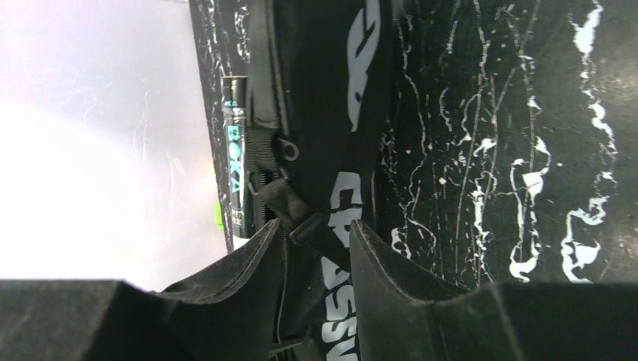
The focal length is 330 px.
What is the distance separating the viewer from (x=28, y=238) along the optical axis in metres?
0.626

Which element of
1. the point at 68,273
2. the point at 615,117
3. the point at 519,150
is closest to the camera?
the point at 615,117

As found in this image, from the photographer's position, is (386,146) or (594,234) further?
(386,146)

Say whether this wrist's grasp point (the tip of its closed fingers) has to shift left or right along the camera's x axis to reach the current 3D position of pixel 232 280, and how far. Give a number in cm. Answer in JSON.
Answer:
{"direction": "left", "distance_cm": 2.0}

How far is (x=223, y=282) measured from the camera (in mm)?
77

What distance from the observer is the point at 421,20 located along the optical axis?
1.021 ft

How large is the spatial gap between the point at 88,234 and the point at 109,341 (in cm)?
81.1

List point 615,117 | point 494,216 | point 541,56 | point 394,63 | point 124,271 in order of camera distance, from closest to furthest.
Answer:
point 615,117 < point 541,56 < point 494,216 < point 394,63 < point 124,271

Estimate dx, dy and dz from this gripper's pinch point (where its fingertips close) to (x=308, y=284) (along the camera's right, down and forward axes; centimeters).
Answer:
(-0.8, 7.0, 14.2)

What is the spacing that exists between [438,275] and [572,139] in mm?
178

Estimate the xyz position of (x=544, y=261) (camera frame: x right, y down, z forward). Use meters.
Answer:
(0.182, 0.063, 0.260)

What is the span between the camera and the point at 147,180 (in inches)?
29.59

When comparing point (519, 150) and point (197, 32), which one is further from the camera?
point (197, 32)

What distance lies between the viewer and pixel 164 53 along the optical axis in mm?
770

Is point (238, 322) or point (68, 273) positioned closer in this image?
point (238, 322)

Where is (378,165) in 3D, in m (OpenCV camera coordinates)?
(0.069, -0.022, 0.384)

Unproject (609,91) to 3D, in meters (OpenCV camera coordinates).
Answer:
(0.194, -0.062, 0.215)

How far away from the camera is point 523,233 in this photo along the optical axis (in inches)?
10.62

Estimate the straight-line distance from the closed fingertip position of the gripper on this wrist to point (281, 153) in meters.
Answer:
0.054

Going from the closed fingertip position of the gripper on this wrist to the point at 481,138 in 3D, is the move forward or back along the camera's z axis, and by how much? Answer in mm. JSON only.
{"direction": "forward", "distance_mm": 136}

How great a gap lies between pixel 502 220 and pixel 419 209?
3.35 inches

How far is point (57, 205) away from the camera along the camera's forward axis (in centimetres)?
65.3

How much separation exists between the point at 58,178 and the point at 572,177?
0.829 m

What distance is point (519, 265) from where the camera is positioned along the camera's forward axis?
10.86 inches

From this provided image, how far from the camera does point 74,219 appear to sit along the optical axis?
0.670 m

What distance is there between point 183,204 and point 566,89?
778mm

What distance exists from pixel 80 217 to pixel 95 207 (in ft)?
0.104
